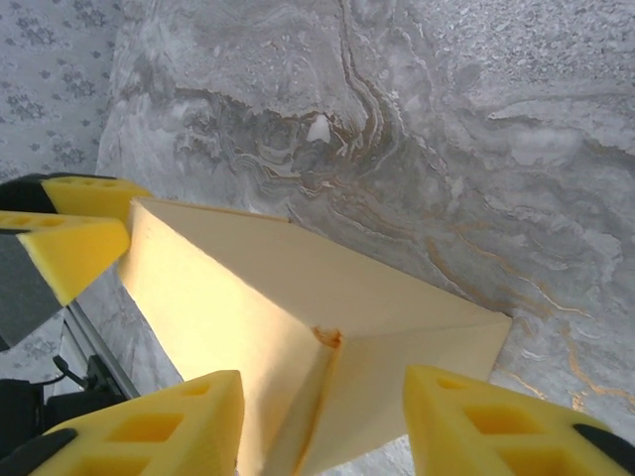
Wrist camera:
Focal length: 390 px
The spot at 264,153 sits 11.4 inches from the camera.
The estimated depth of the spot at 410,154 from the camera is 7.7 inches.
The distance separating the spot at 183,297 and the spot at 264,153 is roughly 6.8 inches.
